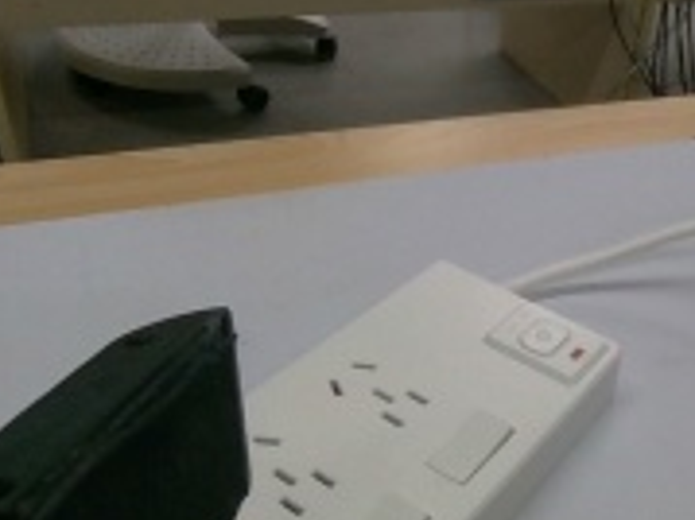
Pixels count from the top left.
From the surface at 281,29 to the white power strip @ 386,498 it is 1934 millimetres.
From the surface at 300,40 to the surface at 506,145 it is 1679 millimetres.
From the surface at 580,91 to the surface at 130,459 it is 1884 millimetres.
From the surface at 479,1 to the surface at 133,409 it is 1558 millimetres.
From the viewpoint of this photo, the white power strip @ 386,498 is 243 millimetres away.
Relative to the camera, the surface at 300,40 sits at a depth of 2112 millimetres.
